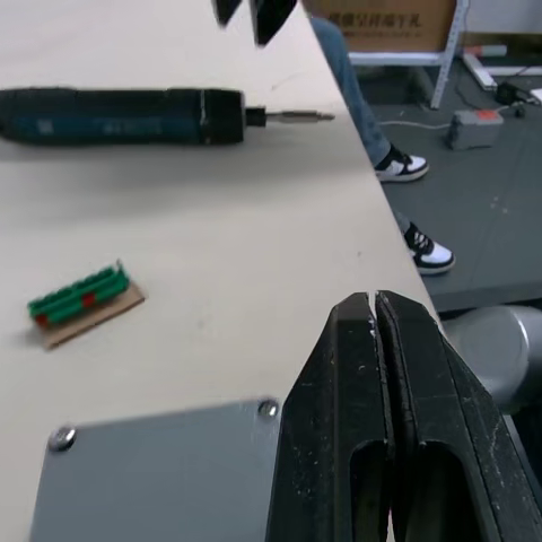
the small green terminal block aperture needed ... 1.5 cm
